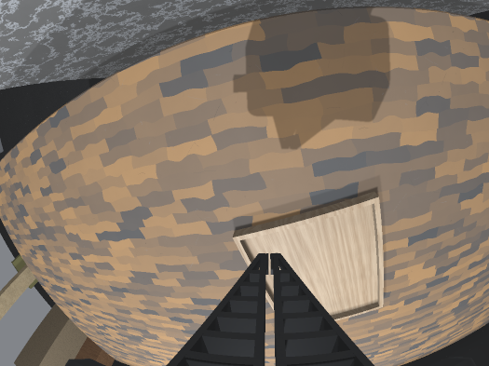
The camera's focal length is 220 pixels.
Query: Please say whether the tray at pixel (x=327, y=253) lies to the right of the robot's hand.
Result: yes
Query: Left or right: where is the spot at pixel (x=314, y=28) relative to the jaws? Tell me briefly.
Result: From what I can see, right.
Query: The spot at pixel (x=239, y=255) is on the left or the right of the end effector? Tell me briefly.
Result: Should be left.
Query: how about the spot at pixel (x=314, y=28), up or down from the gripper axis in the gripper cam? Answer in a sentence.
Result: It's up.
